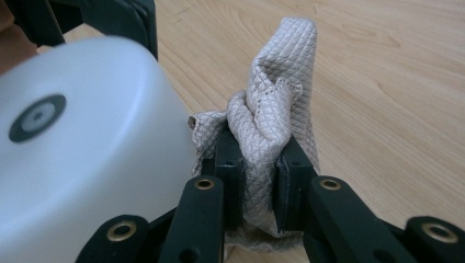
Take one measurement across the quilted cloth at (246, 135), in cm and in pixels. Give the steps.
Physical size ~ 5.1 cm
Edge pixels: (192, 136), (313, 134)
Size in the image = sqrt((313 - 192)**2 + (136 - 134)**2) = 121 px
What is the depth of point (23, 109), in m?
0.078
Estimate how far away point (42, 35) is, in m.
0.126
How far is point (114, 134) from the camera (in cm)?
6.1
